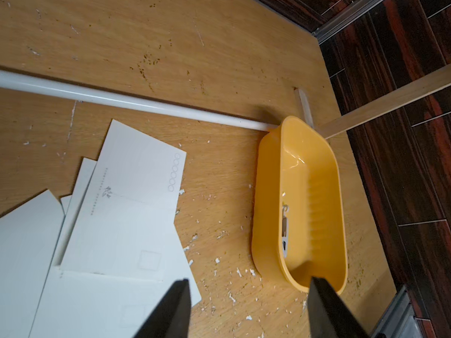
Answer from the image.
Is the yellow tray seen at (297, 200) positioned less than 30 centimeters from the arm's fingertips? Nope.
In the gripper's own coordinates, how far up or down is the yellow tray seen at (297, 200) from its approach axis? 19.4 centimeters down.
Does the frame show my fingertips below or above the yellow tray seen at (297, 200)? Below.
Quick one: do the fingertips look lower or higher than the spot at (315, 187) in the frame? Lower.
